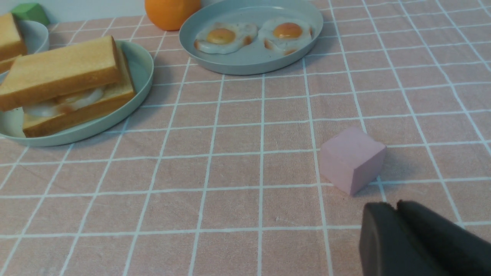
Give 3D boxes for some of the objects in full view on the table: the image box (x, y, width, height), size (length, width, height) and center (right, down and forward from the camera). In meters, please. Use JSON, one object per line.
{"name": "pink cube", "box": [320, 127, 67, 69], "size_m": [0.036, 0.034, 0.038], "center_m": [0.084, 0.022, 0.274]}

